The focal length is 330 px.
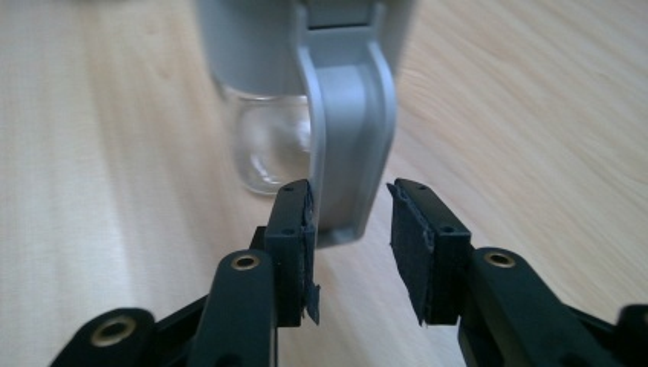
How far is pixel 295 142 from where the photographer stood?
18.9 centimetres

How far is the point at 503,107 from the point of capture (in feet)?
0.724

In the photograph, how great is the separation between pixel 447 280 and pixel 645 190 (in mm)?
200

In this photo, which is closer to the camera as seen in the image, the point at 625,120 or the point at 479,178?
the point at 479,178

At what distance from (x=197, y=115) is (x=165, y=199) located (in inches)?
2.26

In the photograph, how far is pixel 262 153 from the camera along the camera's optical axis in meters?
0.183

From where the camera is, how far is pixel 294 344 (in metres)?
0.133

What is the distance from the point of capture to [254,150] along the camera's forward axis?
184mm

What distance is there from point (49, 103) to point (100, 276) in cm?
11.8

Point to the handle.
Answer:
[350,130]

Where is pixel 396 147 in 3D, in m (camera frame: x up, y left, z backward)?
(0.021, -0.043, -0.194)

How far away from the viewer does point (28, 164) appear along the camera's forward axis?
0.167 metres

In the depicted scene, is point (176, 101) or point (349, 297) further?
point (176, 101)

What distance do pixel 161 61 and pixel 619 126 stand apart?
30.7cm

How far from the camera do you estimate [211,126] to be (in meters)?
0.191

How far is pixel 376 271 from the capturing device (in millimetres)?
153

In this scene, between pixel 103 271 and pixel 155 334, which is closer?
pixel 155 334

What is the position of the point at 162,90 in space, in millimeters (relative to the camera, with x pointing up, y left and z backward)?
(56, 98, -203)
